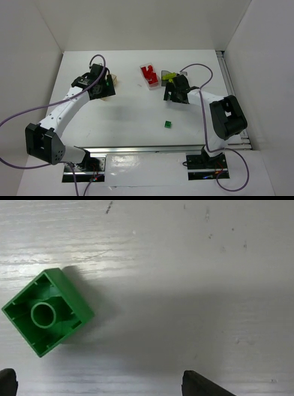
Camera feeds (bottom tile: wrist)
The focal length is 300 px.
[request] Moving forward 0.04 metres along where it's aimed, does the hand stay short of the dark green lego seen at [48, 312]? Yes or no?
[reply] No.
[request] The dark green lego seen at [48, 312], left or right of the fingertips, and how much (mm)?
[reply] 26 to the left
